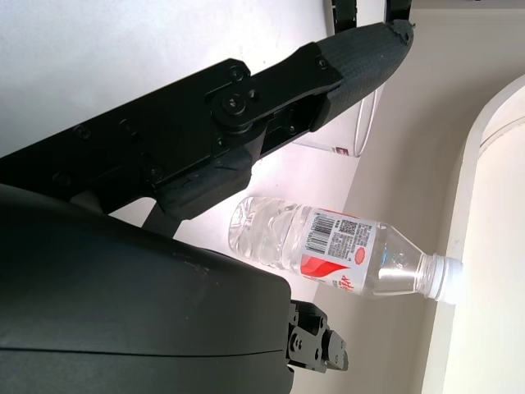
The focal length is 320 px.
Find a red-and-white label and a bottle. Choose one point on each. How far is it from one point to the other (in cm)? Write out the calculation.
Red-and-white label: at (338, 241), depth: about 22.9 cm
Bottle: at (359, 256), depth: about 22.2 cm
Gap in the image plane: about 1.6 cm
Depth gap = 22.9 - 22.2 = 0.7 cm
Distance = sqrt(gap in the image plane^2 + depth gap^2) = sqrt(1.6^2 + 0.7^2) = 1.7 cm
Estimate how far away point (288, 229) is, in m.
0.246
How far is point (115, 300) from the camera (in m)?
0.056
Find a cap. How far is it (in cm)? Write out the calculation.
Pixel: (447, 281)
Edges: (444, 301), (449, 258)
Span in pixels = sqrt((449 - 444)^2 + (301 - 258)^2) = 43 px
Actual span: about 3.0 cm
Distance from the camera = focal length * actual span / span in pixels = 320 * 3.0 / 43 = 22.3 cm
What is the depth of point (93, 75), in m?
0.129
